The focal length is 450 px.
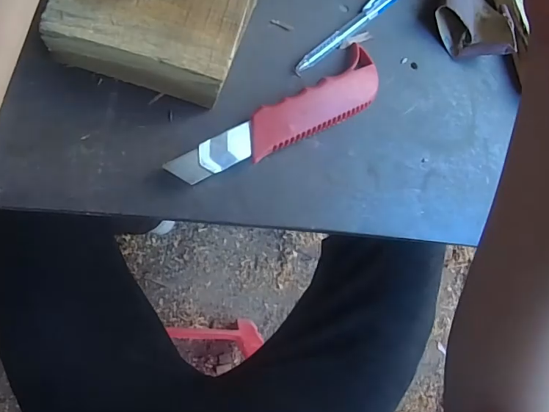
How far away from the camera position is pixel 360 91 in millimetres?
293

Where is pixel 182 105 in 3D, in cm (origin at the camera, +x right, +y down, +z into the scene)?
(-5.4, -6.1, 26.7)

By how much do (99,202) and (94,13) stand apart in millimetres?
109

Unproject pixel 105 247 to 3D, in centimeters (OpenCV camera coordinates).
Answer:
(-16.6, 4.1, 42.5)

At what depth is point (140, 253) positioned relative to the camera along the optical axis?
0.912 m

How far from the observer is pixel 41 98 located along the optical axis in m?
0.239

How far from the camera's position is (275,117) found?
0.871 ft

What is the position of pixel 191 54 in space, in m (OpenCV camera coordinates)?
(-0.041, -0.081, 0.230)

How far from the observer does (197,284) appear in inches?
37.85

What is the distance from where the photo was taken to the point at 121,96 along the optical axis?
257 mm

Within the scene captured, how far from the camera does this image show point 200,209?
10.25 inches

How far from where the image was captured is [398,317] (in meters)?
0.422

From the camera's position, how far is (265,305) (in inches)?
39.60
